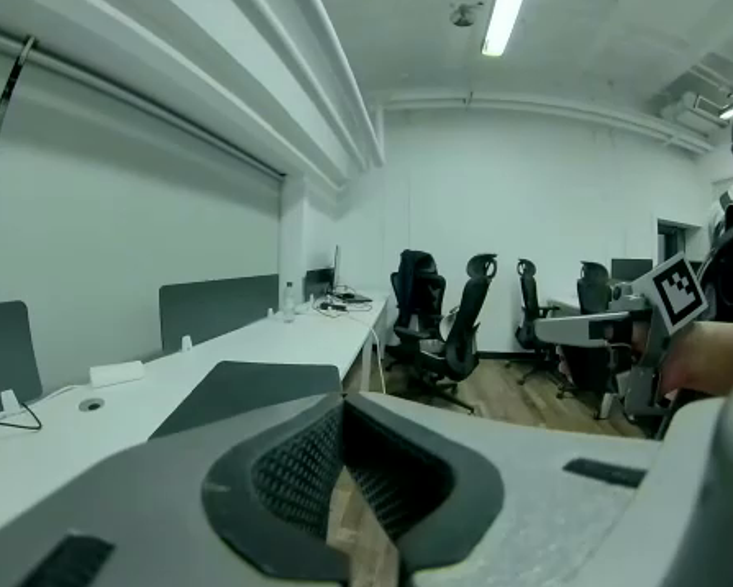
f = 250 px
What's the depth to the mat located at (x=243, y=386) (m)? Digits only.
0.62

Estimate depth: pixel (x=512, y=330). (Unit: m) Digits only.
2.61

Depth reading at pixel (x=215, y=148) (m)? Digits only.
1.10

